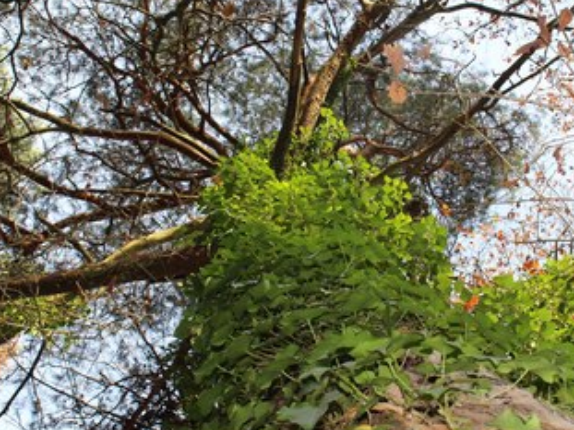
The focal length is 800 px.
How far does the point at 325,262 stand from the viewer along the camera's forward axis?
8.06ft

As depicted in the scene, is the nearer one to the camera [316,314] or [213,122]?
[316,314]

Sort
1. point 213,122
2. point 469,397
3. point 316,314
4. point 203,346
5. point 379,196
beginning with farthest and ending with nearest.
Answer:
point 213,122
point 379,196
point 203,346
point 316,314
point 469,397

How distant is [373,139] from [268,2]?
1326 mm

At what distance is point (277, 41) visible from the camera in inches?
219

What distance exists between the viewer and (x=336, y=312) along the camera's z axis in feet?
6.66

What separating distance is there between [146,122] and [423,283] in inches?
123

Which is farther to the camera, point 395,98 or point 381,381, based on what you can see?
point 395,98

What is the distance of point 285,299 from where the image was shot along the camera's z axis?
87.1 inches

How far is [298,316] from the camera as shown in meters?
2.02

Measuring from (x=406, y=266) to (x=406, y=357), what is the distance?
3.62 ft

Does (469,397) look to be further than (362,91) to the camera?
No

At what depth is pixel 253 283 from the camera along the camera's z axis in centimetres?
258

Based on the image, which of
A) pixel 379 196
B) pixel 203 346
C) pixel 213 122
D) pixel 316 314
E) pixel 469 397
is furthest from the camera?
pixel 213 122

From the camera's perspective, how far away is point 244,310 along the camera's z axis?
2356mm

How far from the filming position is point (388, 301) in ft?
6.91

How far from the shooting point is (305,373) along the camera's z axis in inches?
64.9

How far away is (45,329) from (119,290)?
36.6 inches

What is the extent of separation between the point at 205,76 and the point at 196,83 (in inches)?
3.3

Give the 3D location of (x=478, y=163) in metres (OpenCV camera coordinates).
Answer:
(1.45, -0.39, 6.01)

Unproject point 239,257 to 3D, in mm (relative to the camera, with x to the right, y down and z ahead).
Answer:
(-164, 145, 2716)

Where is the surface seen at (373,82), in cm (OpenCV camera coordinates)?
(64, -99, 591)

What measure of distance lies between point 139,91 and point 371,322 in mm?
3838
